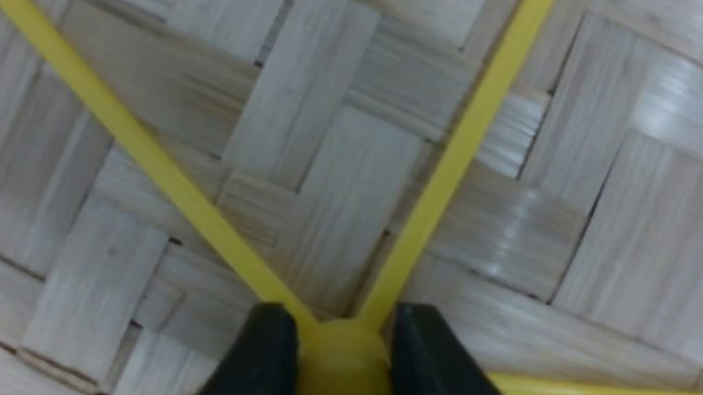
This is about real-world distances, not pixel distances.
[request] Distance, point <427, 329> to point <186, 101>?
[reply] 1.8 inches
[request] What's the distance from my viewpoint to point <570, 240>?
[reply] 4.7 inches
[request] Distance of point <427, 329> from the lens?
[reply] 4.2 inches
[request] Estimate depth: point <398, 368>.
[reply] 4.2 inches
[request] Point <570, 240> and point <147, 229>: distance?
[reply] 2.4 inches
